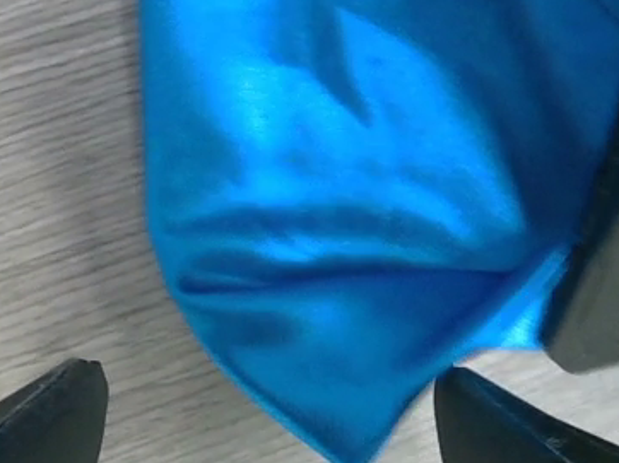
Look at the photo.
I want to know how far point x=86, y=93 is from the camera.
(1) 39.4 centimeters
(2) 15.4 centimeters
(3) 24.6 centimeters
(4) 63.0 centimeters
2
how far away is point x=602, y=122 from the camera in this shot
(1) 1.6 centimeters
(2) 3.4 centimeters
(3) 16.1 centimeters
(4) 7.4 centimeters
3
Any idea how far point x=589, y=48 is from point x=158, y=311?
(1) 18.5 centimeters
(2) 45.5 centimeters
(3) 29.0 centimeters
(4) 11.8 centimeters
4
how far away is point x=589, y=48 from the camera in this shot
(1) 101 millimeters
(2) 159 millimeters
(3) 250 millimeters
2
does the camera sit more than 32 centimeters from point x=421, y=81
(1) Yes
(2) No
2
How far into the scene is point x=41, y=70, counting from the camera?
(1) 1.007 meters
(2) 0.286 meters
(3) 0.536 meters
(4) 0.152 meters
4
